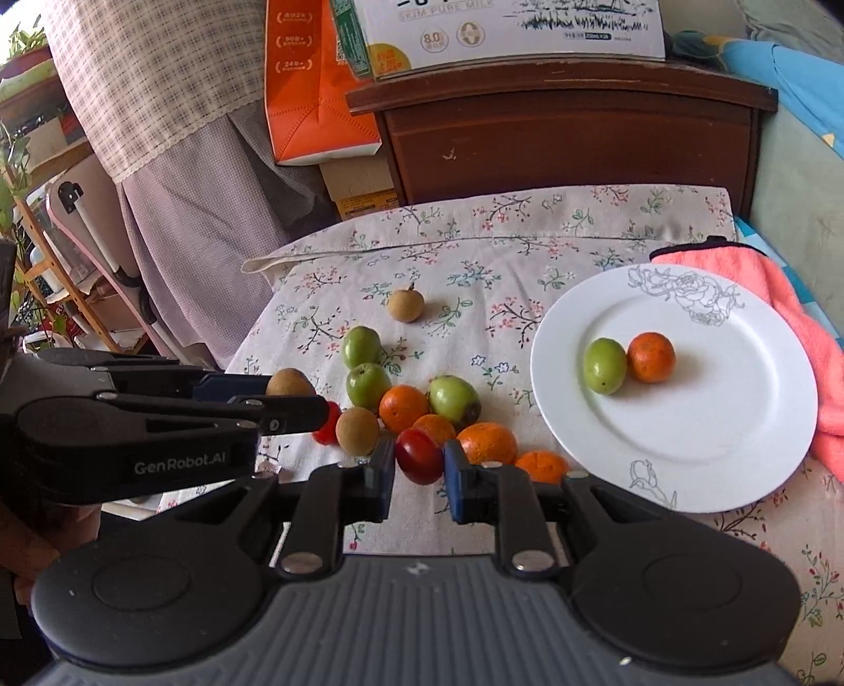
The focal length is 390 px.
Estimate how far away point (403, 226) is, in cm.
41.2
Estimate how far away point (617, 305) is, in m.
0.260
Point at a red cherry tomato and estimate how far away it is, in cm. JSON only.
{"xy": [420, 457], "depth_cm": 13.0}
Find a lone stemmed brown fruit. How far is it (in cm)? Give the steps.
Pixel: (405, 305)
Opposite edges: (388, 310), (425, 301)
Apparent span = sqrt((425 - 388)^2 + (310 - 301)^2) = 38 px
Real span ≈ 3.0 cm
Distance = focal length * real span / apparent span = 390 * 3.0 / 38 = 30.8 cm
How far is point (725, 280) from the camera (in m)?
0.232
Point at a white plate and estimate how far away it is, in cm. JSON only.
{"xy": [739, 465], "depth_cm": 15.0}
